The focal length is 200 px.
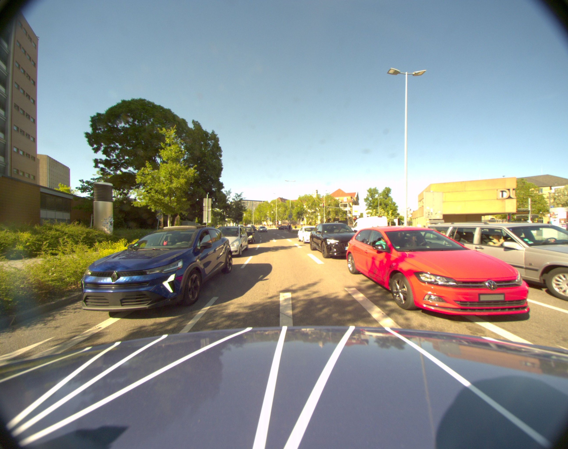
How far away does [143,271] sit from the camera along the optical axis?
11.0ft

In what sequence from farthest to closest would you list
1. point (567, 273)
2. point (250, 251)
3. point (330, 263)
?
point (250, 251) > point (330, 263) > point (567, 273)

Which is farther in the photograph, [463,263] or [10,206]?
[10,206]

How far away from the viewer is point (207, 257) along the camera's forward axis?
4828mm

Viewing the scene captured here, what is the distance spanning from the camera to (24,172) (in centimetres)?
3546

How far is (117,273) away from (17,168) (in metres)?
52.8

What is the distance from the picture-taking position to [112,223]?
44.0 feet

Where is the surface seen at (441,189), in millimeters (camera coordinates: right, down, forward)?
(23325, -5595, 29761)

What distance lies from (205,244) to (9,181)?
19.8 metres

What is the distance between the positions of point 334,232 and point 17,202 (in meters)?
23.7

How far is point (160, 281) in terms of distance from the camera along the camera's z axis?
3.33m

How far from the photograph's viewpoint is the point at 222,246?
6.24 meters

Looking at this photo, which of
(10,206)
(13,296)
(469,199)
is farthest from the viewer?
(469,199)

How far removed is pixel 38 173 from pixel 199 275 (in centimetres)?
5838

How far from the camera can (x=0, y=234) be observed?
897cm

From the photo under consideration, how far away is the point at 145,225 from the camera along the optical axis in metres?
35.3

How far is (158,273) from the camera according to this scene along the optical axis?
11.0 feet

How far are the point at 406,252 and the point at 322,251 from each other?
4653 mm

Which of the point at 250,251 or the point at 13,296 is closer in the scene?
the point at 13,296

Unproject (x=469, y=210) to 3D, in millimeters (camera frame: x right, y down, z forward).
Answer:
(26201, -2352, 28346)

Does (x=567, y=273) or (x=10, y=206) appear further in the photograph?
(x=10, y=206)

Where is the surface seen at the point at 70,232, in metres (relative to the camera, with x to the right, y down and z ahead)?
(-11.49, 0.32, 10.70)

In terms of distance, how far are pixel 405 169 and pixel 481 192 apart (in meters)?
23.6
